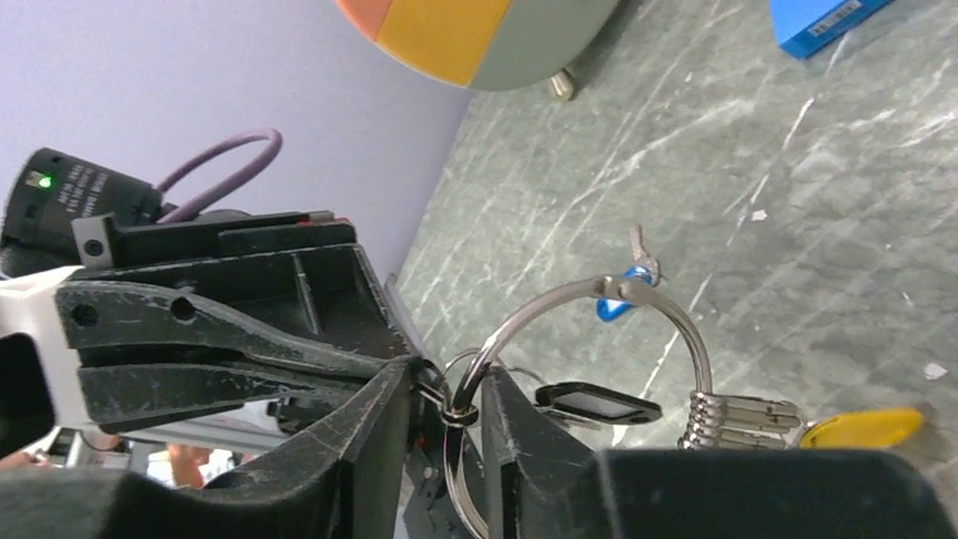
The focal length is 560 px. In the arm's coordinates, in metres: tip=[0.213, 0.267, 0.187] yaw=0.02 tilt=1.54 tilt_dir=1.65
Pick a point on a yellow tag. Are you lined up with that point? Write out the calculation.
Yellow tag: pixel (877, 429)
Spot straight below the gripper: (837, 483)
Offset right in the picture ≈ 0.028 m
Offset up in the picture ≈ 0.009 m
Picture right, in the arm's axes = (cos(yaw), sin(yaw)) = (cos(0.02), sin(0.02)) = (1.000, 0.020)
Picture up, in the arm's axes = (-sin(yaw), cos(yaw)) = (-0.020, 1.000)
Move = offset right × picture right + offset up × picture up = 0.028 × (1.000, 0.020) + 0.009 × (-0.020, 1.000) = (0.028, 0.010) m
New position = tip + move = (0.213, 0.267) + (0.028, 0.010) = (0.241, 0.277) m
Length of the move = √(0.028² + 0.010²) = 0.030 m
Lined up (within 0.02 m)? 0.030 ≥ 0.02, so no
